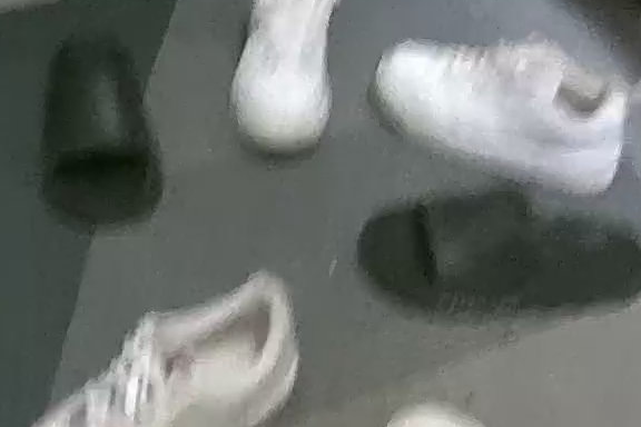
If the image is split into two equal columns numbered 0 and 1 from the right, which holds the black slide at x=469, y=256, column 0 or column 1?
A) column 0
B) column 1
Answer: A
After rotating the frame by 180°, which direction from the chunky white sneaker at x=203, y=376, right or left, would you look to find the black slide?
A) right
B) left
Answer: B
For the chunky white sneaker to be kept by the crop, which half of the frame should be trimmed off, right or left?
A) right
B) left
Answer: A
